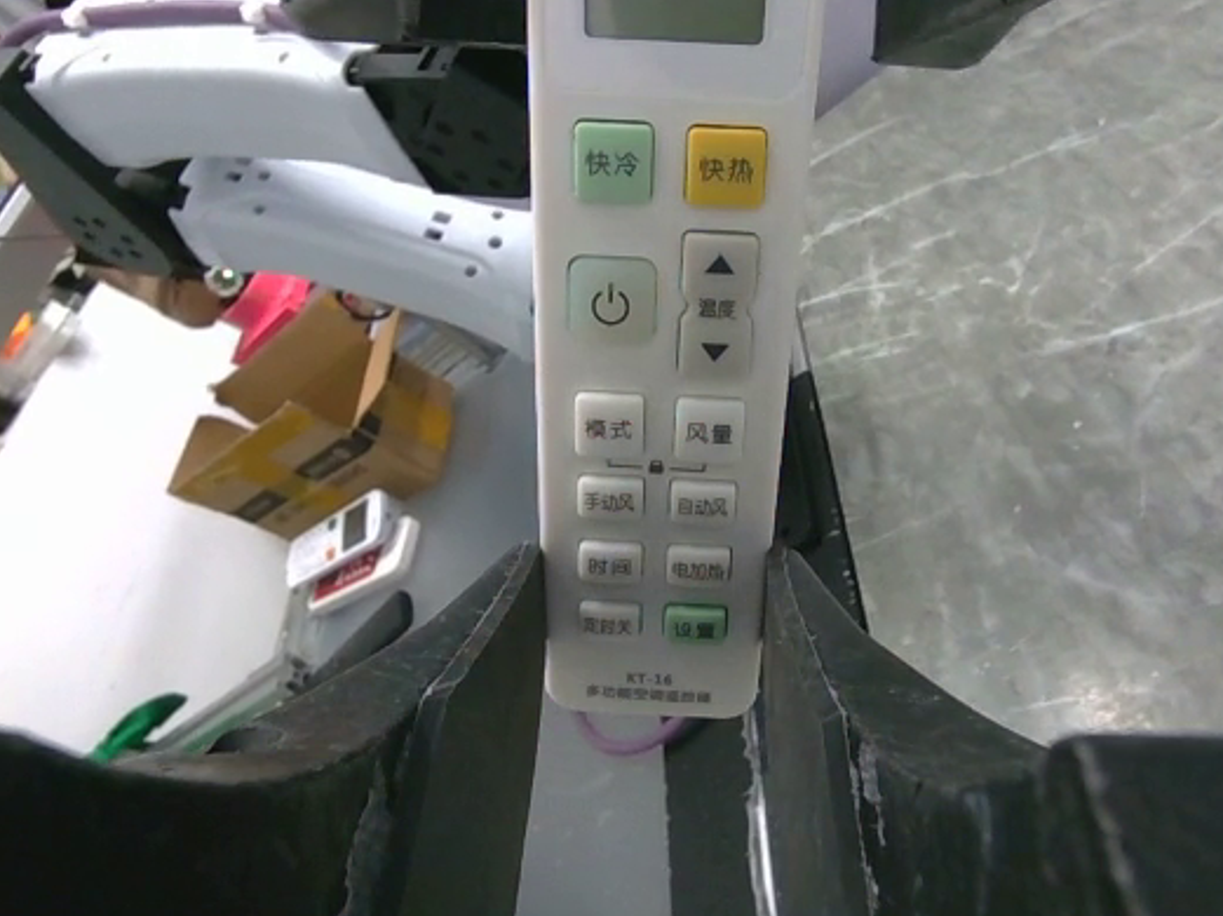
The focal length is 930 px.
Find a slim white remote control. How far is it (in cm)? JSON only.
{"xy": [674, 1], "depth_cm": 11.0}
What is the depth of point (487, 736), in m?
0.097
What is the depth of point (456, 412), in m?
0.826
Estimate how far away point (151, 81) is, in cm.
35.6
